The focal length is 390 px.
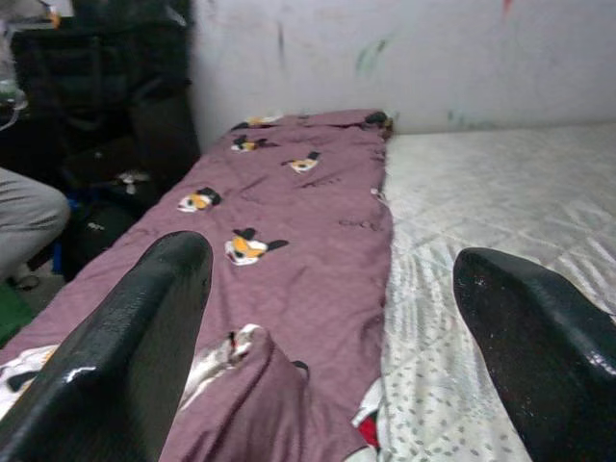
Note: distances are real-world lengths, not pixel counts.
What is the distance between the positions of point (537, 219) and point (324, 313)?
51.3cm

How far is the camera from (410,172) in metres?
1.08

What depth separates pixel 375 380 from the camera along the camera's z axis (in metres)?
0.48

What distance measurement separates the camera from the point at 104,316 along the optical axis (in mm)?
63

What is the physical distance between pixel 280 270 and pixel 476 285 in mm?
621

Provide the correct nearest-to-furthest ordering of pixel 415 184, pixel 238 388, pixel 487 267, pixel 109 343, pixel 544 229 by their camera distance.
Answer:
pixel 109 343, pixel 487 267, pixel 238 388, pixel 544 229, pixel 415 184

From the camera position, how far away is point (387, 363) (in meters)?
0.52

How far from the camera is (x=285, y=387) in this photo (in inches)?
16.73

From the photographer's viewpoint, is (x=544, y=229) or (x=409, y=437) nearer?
(x=409, y=437)

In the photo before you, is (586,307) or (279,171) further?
(279,171)

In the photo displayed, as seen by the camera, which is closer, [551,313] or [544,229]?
[551,313]

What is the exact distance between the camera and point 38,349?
60.0 cm

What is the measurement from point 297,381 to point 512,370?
1.309 feet

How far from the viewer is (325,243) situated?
30.02 inches

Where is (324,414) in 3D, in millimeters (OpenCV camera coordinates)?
(17, 203, 435)

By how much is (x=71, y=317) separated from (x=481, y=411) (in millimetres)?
639

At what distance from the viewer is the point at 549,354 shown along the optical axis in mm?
66

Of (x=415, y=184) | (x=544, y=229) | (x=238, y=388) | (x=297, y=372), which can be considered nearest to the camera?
(x=238, y=388)

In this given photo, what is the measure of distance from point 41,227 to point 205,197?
45.5 centimetres

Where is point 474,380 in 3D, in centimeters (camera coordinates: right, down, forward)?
(20.2, 18.4, 48.3)

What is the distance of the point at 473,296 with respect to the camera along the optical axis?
0.309 ft

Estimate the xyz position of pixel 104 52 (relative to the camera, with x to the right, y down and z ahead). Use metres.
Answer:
(-0.566, -0.493, 1.080)

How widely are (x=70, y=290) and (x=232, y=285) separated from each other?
12.81 inches
